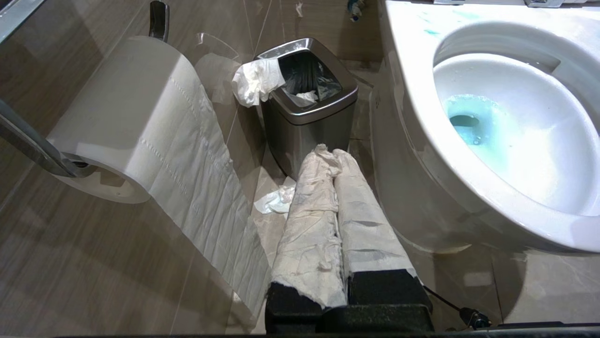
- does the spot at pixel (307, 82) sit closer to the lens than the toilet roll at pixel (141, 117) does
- no
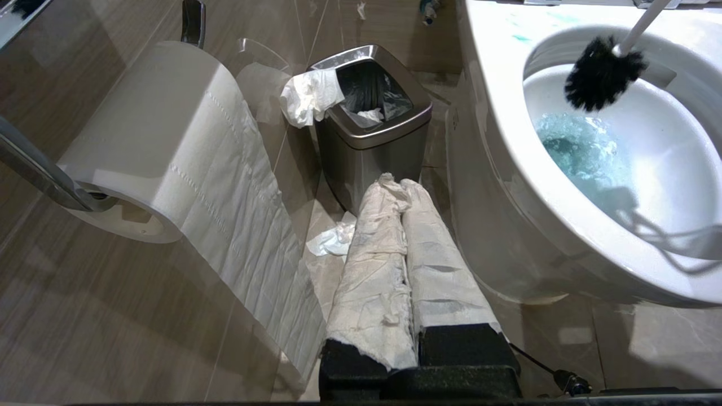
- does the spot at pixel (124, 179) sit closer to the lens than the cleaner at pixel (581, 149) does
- yes
